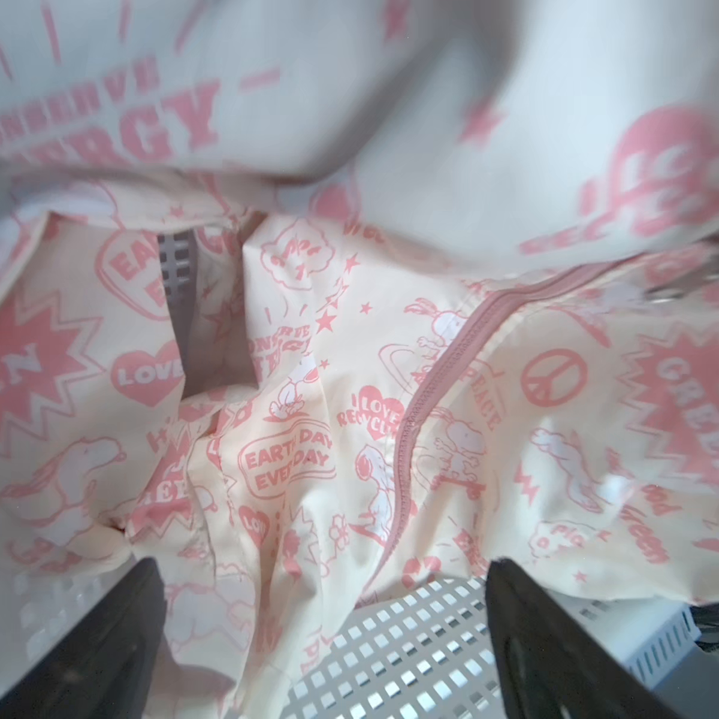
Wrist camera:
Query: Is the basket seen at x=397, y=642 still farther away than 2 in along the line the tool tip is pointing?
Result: yes
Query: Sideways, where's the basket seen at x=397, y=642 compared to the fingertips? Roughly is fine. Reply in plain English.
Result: About 2 in to the right, I think.
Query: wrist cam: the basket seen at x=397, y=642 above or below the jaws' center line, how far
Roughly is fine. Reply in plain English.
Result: Shift 8 in down to line up.
